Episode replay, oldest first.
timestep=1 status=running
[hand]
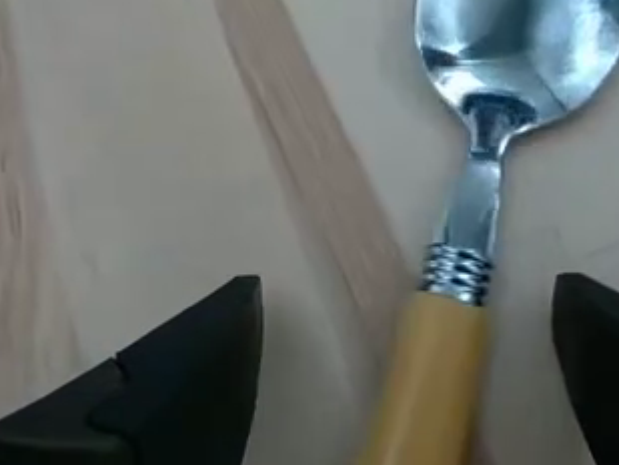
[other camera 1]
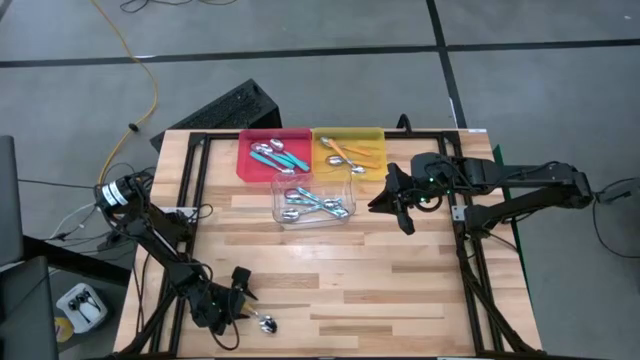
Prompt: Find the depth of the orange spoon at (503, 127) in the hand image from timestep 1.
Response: Roughly 11.4 cm.

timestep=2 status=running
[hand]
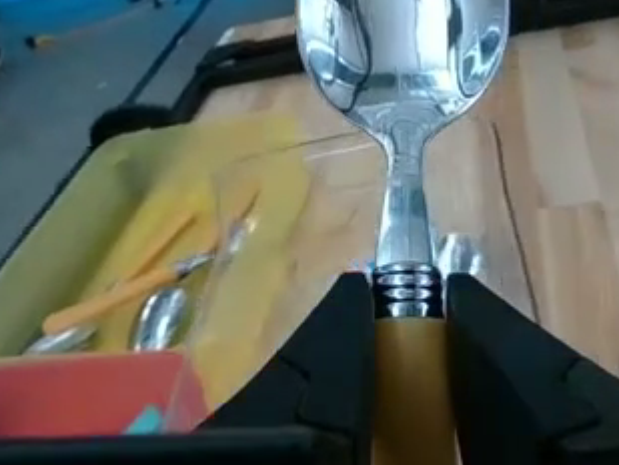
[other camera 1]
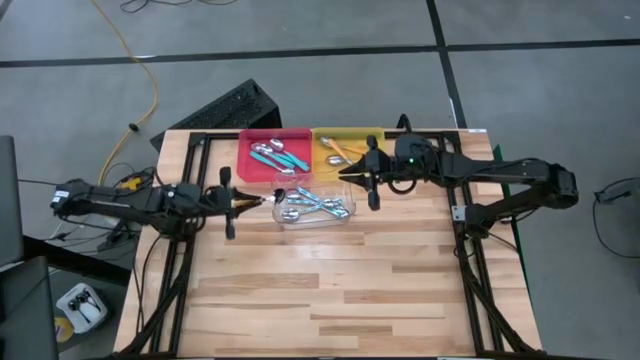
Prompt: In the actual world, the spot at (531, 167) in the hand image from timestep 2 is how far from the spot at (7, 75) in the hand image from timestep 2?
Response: Roughly 374.2 cm.

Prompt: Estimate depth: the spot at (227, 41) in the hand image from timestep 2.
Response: Roughly 86.6 cm.

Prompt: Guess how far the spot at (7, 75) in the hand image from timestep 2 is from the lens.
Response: Roughly 363.4 cm.

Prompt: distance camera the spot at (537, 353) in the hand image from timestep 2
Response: Roughly 7.5 cm.

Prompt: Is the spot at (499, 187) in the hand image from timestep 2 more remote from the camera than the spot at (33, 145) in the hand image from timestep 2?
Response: No.

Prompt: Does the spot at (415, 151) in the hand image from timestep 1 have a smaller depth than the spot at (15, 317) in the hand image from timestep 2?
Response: Yes.

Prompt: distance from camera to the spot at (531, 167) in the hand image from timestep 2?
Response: Roughly 48.0 cm.

